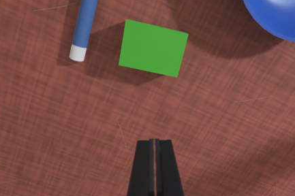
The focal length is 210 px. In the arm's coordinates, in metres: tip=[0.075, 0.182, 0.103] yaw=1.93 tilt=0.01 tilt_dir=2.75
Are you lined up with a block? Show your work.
Block: at (152, 48)
Spot straight below the gripper: (152, 81)
Offset right in the image ≈ 0.000 m
Offset up in the image ≈ 0.040 m
Image right, in the arm's axes = (cos(yaw), sin(yaw)) = (cos(1.93), sin(1.93)) = (-0.352, 0.936)
Image up, in the arm's axes = (-sin(yaw), cos(yaw)) = (-0.936, -0.352)
Move = offset right × image right + offset up × image up = 0.000 × (-0.352, 0.936) + 0.040 × (-0.936, -0.352) = (-0.037, -0.014) m
Target = tip + move = (0.075, 0.182) + (-0.037, -0.014) = (0.038, 0.168) m
Distance to move = √((-0.037)² + (-0.014)²) = 0.040 m
Lined up (within 0.02 m)? 0.040 ≥ 0.02, so no
